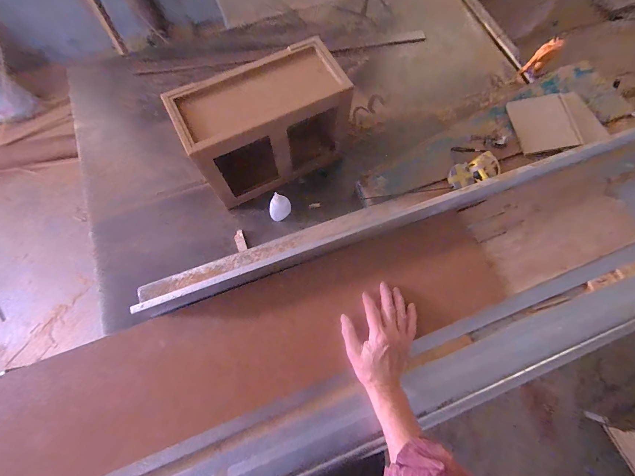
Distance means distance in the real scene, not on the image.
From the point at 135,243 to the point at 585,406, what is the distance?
1.734 meters

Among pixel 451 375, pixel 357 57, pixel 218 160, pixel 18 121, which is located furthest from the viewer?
pixel 18 121

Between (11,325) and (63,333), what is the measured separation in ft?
0.711

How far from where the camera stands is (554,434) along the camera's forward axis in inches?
47.50

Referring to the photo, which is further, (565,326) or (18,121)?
(18,121)

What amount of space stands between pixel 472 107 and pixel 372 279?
47.2cm

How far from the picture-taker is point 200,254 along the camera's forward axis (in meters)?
0.600

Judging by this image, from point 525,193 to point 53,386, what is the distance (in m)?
0.938

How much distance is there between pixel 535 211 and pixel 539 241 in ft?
0.209

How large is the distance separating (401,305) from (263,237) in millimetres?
311

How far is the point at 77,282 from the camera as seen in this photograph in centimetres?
141.0

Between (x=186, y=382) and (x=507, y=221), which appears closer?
(x=186, y=382)

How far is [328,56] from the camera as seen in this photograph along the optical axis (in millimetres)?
482

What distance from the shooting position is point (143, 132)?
668mm

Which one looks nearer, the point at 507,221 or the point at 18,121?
the point at 507,221

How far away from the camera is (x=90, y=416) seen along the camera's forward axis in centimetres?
48.5

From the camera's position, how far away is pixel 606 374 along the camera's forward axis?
1.196 metres

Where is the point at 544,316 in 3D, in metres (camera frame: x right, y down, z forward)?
(0.427, 0.148, 0.547)

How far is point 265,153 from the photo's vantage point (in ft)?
1.659

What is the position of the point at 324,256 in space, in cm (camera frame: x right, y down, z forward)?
(1.4, 3.3, 55.1)

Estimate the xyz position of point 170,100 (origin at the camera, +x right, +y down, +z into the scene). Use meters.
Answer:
(-0.220, -0.208, 0.439)

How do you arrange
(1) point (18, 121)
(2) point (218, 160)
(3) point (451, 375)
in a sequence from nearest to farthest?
1. (2) point (218, 160)
2. (3) point (451, 375)
3. (1) point (18, 121)

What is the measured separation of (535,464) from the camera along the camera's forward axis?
1174 mm
